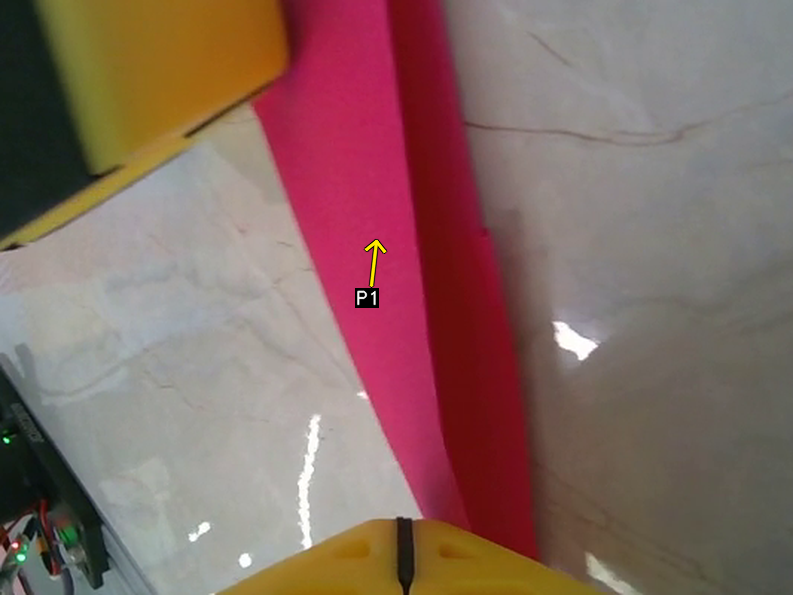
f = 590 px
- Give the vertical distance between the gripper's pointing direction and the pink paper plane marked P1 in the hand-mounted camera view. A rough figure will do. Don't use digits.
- four centimetres up
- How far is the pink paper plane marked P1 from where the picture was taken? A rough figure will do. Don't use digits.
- nine centimetres
